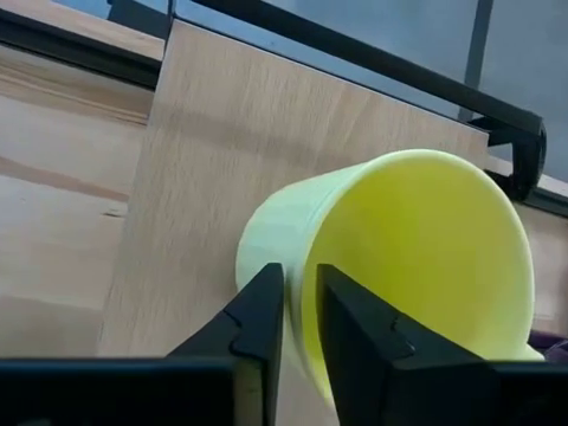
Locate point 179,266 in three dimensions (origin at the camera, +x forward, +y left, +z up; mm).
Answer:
(181, 50, -26)

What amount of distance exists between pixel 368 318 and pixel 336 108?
0.16 metres

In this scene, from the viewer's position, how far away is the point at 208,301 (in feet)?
0.61

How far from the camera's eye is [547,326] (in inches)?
18.06

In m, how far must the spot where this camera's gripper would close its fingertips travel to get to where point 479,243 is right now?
0.08

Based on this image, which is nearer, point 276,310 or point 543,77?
point 276,310

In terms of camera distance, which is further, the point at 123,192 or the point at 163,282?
the point at 123,192

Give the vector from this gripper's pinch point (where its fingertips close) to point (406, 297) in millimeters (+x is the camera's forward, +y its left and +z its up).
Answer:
(54, -46, -16)

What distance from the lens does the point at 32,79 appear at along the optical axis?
0.946 ft

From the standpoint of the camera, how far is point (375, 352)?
6.4cm

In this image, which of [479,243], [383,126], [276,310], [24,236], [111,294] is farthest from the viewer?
[24,236]

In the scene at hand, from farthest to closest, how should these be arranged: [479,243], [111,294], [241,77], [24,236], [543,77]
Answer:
[543,77], [24,236], [241,77], [111,294], [479,243]

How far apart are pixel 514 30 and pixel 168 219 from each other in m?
1.97

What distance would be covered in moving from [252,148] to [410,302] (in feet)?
0.34

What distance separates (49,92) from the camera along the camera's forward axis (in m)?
0.29

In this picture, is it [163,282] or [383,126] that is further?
[383,126]

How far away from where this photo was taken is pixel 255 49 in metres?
0.20

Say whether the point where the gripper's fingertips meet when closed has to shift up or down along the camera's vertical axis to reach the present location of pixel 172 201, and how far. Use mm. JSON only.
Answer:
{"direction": "up", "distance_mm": 25}

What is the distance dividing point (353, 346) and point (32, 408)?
55 mm

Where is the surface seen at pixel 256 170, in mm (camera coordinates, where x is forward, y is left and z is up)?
(194, 14, 21)

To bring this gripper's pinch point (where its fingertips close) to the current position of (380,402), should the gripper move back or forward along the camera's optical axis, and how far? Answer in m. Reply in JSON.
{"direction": "back", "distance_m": 0.046}

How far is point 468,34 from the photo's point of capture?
1.57m

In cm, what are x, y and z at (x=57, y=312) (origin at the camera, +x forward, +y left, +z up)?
(29.0, 17.7, -7.8)

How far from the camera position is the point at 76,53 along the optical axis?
0.29 meters

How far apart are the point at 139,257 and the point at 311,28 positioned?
130 millimetres

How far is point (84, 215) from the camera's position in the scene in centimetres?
29.8
